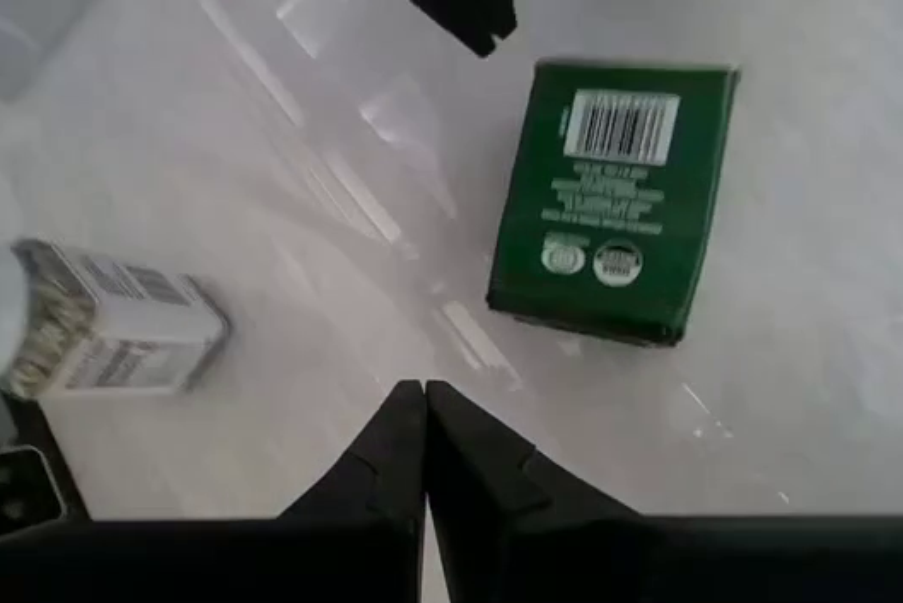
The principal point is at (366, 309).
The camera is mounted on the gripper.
**Question:** Identify the white-lidded jar and give its position relative to the camera as x, y, z in centimeters, using the axes x right, y down, z forward.
**Answer:** (-9.5, 0.3, 16.0)

